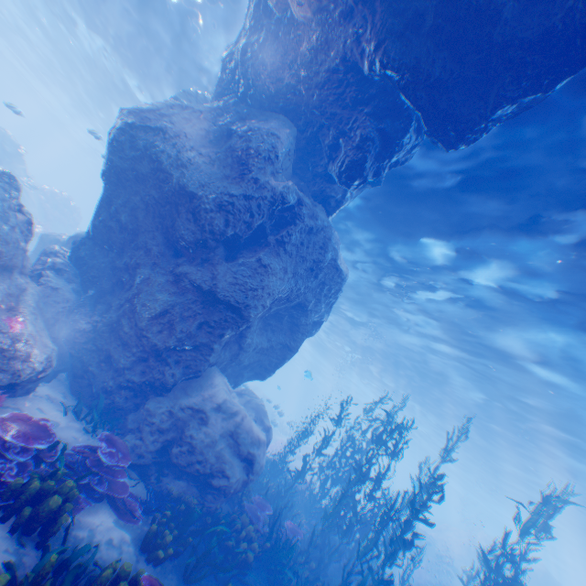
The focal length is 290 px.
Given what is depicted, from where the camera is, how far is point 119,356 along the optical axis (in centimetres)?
846

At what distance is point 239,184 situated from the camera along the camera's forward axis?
8555 mm

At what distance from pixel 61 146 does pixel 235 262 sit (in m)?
93.5

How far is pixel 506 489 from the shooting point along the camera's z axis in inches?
1212

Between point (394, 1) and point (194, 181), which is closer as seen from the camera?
point (394, 1)

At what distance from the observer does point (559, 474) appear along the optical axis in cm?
1997

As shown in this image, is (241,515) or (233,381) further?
(233,381)

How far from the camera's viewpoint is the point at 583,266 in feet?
28.9

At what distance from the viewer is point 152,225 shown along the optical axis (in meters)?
8.58

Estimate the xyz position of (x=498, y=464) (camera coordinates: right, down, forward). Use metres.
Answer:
(18.87, 15.76, 26.89)

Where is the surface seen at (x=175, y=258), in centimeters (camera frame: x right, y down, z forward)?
(-353, -103, 879)

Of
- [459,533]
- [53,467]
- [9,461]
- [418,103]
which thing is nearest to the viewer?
[9,461]

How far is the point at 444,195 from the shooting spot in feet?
33.6

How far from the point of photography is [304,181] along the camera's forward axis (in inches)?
426

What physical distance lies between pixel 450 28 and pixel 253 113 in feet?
18.5

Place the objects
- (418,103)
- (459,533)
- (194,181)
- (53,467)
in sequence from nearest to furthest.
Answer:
1. (53,467)
2. (418,103)
3. (194,181)
4. (459,533)

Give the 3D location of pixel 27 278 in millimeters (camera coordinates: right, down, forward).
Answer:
(-6670, -356, 7348)

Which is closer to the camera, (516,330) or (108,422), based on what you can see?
(108,422)

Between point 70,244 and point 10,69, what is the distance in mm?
59295

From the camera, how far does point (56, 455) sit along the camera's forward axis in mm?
5414

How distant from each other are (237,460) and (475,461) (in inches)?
1326

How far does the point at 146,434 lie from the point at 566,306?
1407 cm

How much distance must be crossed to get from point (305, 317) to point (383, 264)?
647cm
